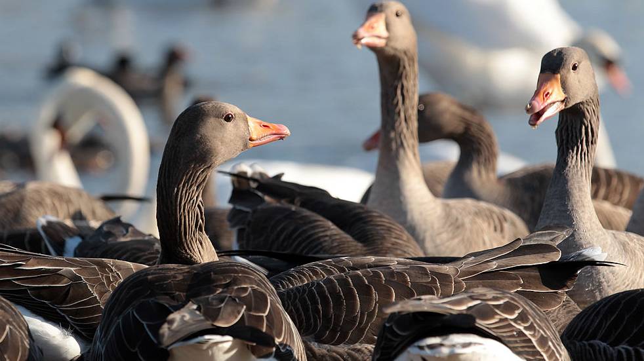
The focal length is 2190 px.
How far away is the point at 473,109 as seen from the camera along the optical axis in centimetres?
1616

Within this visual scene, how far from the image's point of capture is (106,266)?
916cm

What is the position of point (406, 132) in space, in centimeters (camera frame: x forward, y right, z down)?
(1335, 51, -29)

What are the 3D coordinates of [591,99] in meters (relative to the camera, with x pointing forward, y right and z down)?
(10.45, 1.29, -0.38)

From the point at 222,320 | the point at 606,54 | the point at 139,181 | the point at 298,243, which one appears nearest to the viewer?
the point at 222,320

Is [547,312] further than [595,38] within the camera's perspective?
No

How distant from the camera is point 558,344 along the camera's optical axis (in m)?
7.51

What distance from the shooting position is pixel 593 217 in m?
10.1

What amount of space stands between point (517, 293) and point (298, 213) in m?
3.94

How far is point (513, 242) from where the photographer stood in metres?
8.99

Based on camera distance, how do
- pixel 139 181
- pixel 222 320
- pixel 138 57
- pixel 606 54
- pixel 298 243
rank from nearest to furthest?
1. pixel 222 320
2. pixel 298 243
3. pixel 139 181
4. pixel 606 54
5. pixel 138 57

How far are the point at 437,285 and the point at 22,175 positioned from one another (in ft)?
72.1

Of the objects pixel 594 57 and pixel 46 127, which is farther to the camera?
pixel 594 57

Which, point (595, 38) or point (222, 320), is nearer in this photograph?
point (222, 320)

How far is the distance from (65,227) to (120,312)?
4630mm

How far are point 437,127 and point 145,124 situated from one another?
20.4 metres

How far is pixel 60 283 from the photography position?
8.89m

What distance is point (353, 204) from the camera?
12250 millimetres

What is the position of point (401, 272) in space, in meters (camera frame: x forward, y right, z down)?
(8.45, 0.31, 0.36)

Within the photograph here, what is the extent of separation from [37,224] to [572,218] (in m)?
3.21

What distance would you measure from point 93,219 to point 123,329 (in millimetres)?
8277

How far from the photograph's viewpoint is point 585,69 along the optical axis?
10.3 metres

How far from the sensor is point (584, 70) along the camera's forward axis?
1026cm
